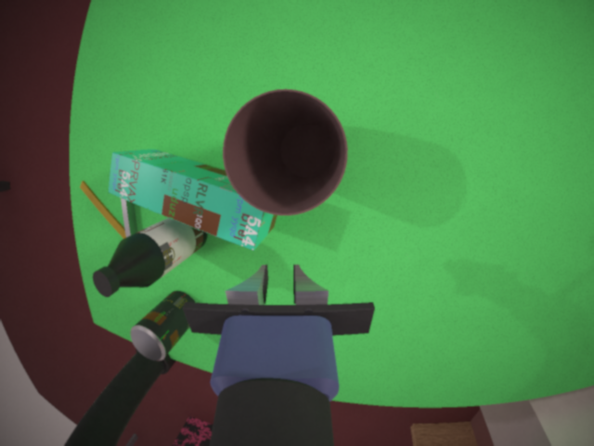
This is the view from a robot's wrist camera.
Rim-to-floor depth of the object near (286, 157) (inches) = 5.9 inches
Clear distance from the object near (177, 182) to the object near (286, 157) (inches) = 0.5 inches
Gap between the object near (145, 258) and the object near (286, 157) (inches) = 5.4 inches
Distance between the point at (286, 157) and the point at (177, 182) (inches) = 5.6 inches
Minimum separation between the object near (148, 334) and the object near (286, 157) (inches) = 10.2 inches
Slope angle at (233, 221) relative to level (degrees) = 0°
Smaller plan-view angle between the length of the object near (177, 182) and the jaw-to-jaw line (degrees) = 17°
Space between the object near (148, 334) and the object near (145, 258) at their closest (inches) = 3.2 inches
